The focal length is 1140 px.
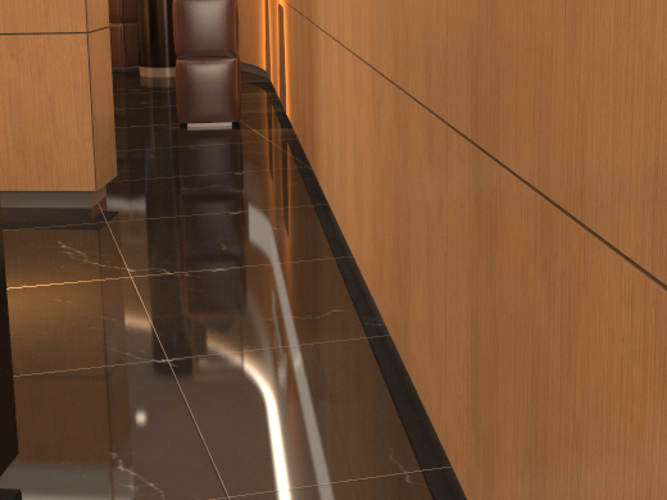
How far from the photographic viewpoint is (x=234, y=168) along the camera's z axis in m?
6.94

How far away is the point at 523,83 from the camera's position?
6.58 ft

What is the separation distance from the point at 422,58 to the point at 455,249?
1.88 ft

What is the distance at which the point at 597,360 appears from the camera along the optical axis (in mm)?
1708

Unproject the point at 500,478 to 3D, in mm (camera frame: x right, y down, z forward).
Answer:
(331, 453, 2338)

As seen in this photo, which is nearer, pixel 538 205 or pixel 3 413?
pixel 538 205

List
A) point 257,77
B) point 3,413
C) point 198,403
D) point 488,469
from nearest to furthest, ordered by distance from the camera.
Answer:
point 488,469
point 3,413
point 198,403
point 257,77

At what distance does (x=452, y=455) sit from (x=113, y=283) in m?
2.21

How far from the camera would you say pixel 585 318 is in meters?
1.75

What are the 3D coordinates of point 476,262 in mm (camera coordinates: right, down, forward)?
(302, 24, 2448)

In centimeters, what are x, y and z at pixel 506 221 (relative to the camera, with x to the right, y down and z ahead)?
(33, -6, 218)

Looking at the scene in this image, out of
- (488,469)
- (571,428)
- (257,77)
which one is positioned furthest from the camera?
(257,77)

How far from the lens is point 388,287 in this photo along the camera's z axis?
373cm

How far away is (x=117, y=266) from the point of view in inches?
193

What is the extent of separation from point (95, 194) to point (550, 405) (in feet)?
14.6

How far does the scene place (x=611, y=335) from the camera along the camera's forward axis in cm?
164

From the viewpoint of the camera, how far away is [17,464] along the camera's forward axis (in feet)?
10.1

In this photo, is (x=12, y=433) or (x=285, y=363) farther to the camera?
(x=285, y=363)

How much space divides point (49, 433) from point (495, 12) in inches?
72.5

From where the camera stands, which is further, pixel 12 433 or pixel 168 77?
pixel 168 77

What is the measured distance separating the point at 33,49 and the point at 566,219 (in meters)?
4.44

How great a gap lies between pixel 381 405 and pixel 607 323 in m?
1.84

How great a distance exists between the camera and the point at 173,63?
1166 cm
